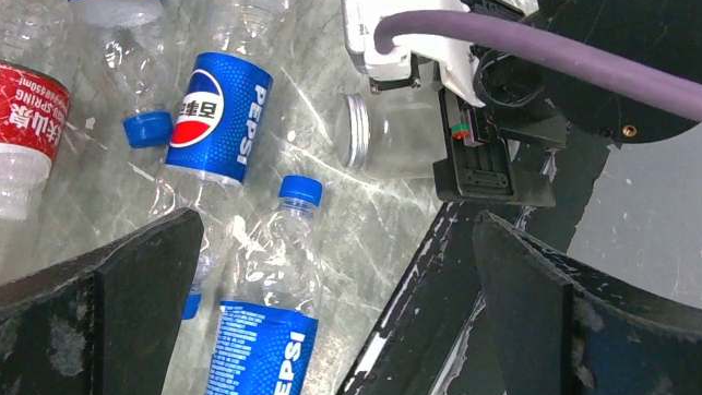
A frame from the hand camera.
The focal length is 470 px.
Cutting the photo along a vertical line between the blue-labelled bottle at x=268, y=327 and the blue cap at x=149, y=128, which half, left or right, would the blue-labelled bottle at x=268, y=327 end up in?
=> right
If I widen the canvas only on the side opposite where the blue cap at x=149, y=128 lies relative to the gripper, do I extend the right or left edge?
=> right
